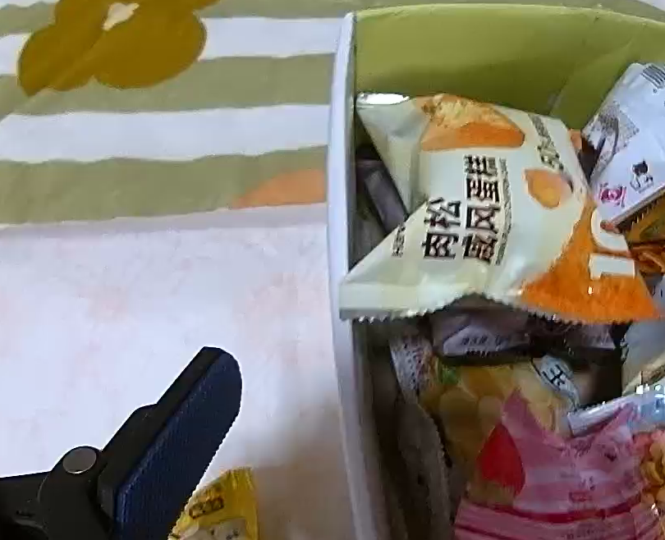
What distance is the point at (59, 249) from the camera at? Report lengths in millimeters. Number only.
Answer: 281
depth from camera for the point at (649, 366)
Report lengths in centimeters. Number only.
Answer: 18
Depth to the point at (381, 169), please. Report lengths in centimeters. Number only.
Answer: 23
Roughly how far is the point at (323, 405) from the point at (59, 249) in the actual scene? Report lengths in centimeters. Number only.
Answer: 18
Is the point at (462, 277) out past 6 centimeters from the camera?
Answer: yes
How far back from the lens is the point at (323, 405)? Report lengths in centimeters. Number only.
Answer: 26
